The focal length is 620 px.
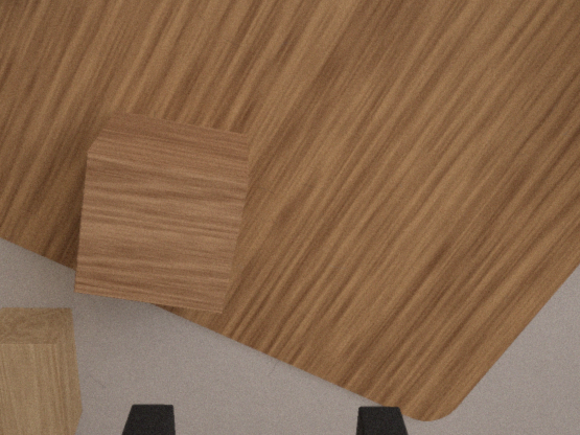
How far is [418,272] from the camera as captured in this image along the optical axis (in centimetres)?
30.8

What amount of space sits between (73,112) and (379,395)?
0.215 meters

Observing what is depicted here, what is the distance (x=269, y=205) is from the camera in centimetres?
28.7

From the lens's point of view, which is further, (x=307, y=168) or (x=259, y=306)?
(x=259, y=306)

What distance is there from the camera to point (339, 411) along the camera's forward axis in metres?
0.345

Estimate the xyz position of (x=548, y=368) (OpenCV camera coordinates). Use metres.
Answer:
(0.142, 0.083, 0.343)

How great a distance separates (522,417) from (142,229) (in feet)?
0.832

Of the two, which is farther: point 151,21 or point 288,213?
point 288,213

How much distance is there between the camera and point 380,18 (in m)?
0.256

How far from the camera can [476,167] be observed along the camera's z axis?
0.943 ft

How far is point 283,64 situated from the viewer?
0.855 feet

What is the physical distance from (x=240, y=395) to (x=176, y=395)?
0.035m

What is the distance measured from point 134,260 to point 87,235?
0.019 meters

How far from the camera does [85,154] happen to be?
270mm

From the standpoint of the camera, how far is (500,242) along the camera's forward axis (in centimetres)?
30.5

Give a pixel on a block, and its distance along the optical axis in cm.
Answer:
[161,212], 22.3 cm

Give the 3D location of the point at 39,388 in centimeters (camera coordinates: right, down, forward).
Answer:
(-11.6, 7.9, 28.6)
